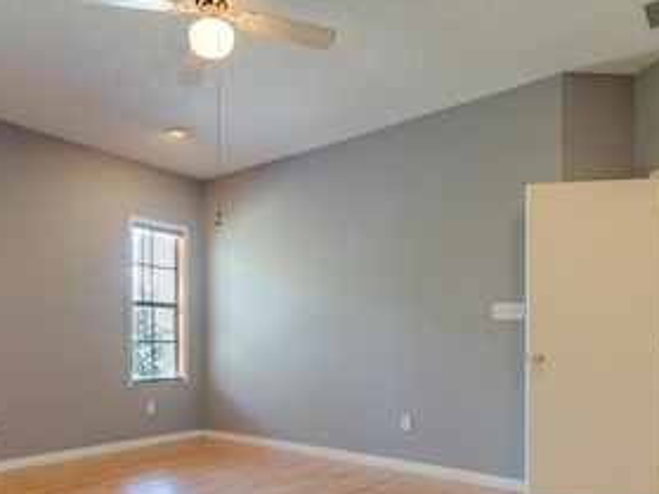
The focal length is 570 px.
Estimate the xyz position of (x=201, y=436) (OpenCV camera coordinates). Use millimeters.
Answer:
(-1415, 2101, 5872)

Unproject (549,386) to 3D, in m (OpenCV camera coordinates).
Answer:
(1.44, 0.98, 3.95)

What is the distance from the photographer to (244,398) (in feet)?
18.7

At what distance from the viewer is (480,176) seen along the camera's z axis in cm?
463

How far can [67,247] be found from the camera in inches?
193

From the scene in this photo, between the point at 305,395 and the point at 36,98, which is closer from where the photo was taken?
the point at 36,98

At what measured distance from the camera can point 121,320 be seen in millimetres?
5274

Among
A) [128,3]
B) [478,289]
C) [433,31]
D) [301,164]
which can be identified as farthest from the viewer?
[301,164]

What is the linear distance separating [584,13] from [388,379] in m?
2.81

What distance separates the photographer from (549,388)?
3951 mm

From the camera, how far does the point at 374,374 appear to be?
493 centimetres

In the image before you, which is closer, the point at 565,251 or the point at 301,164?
the point at 565,251

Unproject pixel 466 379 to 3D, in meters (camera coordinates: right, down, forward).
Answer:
(1.02, 1.06, 4.44)

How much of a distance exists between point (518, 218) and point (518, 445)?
1.63 meters

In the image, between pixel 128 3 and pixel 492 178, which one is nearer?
pixel 128 3

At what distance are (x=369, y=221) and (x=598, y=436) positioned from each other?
7.98ft

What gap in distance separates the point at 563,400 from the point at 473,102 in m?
2.29

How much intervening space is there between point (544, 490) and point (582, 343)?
1.01m

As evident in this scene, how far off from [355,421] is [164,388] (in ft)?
6.73

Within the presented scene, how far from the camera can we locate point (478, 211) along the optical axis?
182 inches

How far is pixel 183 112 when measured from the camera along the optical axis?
4550mm

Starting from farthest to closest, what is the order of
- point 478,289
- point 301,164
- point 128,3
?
point 301,164, point 478,289, point 128,3

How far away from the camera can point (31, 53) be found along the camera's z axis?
354cm
